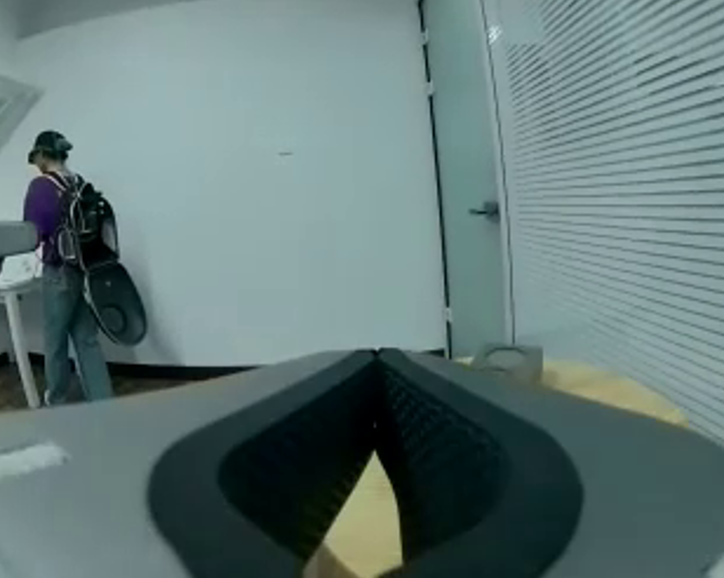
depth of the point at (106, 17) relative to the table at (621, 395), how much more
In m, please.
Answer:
Compared with the table at (621, 395), the point at (106, 17) is farther from the lens by 1.05 meters.
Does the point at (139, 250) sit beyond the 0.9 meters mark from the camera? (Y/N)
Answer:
Y
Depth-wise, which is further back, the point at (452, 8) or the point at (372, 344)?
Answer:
Depth comparison of the point at (452, 8) and the point at (372, 344): the farther is the point at (372, 344).
